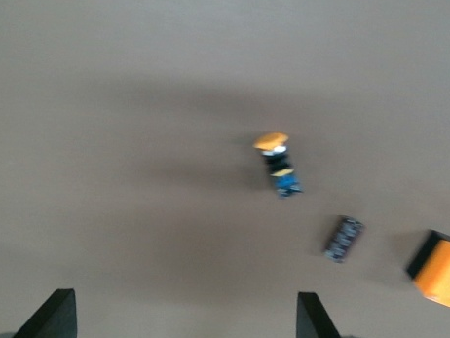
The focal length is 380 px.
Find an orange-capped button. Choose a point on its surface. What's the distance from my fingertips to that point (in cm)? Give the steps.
Where the fingertips would meet: pixel (189, 301), depth ≈ 16.4 cm
Orange-capped button: pixel (276, 158), depth ≈ 47.4 cm
Forward = object depth − fingertip depth = 47.4 − 16.4 = 31.0 cm
Right of the fingertips ≈ 8.8 cm
Down from the fingertips ≈ -6.7 cm
Straight-line distance = √(forward² + right² + down²) = √(31.0² + 8.8² + (-6.7)²) = 32.9 cm
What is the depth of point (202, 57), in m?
0.463
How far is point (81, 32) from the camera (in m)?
0.454
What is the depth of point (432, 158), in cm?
50.3
